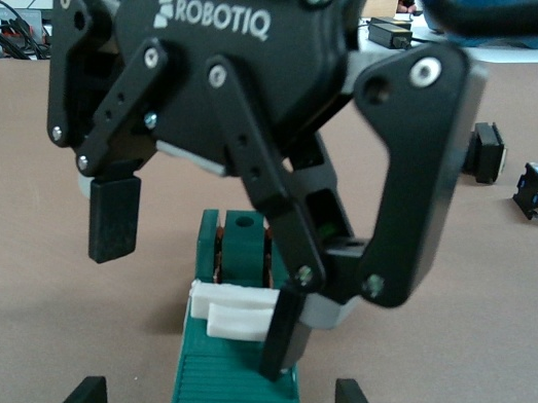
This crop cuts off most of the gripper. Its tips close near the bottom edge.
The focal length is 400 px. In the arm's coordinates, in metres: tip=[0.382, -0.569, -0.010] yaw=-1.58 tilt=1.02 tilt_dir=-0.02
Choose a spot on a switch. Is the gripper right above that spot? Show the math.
Switch: at (235, 387)
Where the gripper would land: (220, 401)
Offset right in the picture ≈ 0.007 m
Offset up in the picture ≈ -0.014 m (measured in the arm's xy plane; from this camera angle, the point appears above the landing spot)
Picture right, in the arm's axes = (cos(yaw), sin(yaw)) = (cos(-1.58), sin(-1.58)) = (-0.009, -1.000)
Picture up, in the arm's axes = (-sin(yaw), cos(yaw)) = (1.000, -0.009)
Move = offset right × picture right + offset up × picture up = 0.007 × (-0.009, -1.000) + (-0.014) × (1.000, -0.009) = (-0.014, -0.007) m
New position = tip + move = (0.382, -0.569) + (-0.014, -0.007) = (0.368, -0.576) m
Length of the move = √((-0.014)² + (-0.007)²) = 0.016 m
Lined up (within 0.02 m)? 0.016 < 0.02, so yes
